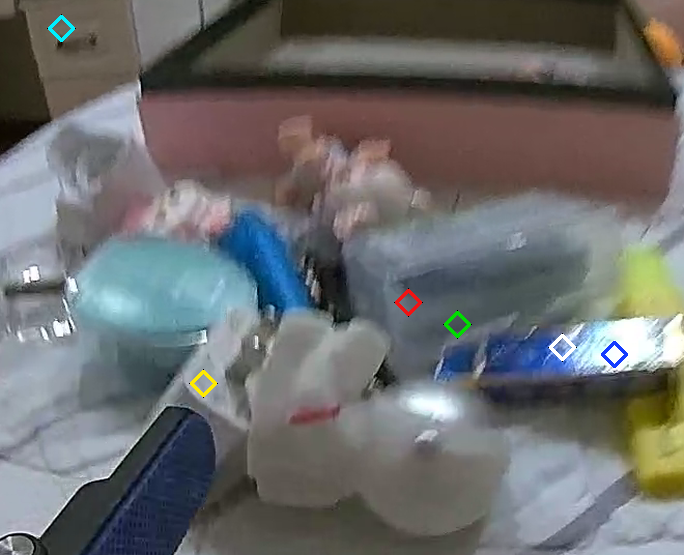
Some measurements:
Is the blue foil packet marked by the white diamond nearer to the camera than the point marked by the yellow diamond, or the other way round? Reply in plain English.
The point marked by the yellow diamond is nearer the lens.
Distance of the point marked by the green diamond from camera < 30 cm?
Yep.
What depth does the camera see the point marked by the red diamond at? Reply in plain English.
Close to 20.4 cm.
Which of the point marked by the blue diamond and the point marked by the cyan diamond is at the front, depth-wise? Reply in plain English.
Pretty sure it's the point marked by the blue diamond.
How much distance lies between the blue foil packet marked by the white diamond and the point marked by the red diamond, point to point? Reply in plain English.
Approximately 5.0 cm.
